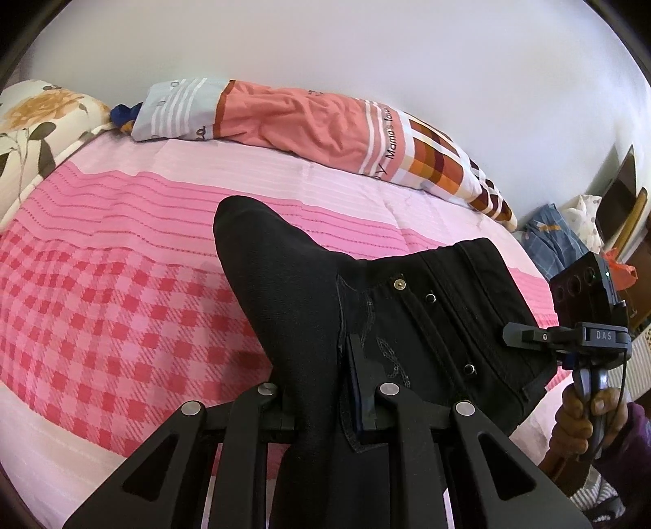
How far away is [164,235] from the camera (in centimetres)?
20.8

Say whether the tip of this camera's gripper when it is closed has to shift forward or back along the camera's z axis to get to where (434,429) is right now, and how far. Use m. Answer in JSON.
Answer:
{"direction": "back", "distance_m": 0.065}

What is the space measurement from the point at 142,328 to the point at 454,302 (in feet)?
0.80

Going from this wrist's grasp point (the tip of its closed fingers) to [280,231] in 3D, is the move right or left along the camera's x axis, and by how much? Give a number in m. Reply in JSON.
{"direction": "left", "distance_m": 0.027}

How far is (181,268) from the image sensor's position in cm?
19.5

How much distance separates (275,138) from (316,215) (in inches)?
7.80

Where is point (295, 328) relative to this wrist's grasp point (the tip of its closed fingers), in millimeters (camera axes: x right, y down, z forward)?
(-13, -12, -24)

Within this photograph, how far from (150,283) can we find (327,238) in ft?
0.63

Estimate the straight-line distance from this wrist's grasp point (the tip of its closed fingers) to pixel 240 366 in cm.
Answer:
7.6

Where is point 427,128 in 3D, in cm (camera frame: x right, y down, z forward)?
(22.5, -32.8, 45.6)

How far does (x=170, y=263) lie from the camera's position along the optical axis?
0.634 feet

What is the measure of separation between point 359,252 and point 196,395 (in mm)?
226

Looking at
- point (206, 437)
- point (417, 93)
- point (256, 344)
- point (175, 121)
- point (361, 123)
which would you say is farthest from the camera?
point (417, 93)

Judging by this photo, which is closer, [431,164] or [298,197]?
[298,197]

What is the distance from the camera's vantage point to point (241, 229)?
13.6 centimetres

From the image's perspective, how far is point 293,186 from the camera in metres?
0.34

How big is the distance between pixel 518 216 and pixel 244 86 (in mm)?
1041

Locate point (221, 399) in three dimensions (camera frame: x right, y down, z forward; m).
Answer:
(-0.070, 0.083, 0.145)

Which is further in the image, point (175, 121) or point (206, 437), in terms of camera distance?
point (175, 121)

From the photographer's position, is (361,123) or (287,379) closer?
(287,379)

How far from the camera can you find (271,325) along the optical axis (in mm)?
104

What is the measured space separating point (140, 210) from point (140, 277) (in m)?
0.09

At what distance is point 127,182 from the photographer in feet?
0.75

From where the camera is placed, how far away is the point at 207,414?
2.73 inches

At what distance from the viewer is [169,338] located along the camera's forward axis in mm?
155

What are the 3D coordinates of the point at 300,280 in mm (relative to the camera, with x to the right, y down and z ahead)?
(-13, 2, 128)

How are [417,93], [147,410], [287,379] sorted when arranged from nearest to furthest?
[287,379], [147,410], [417,93]
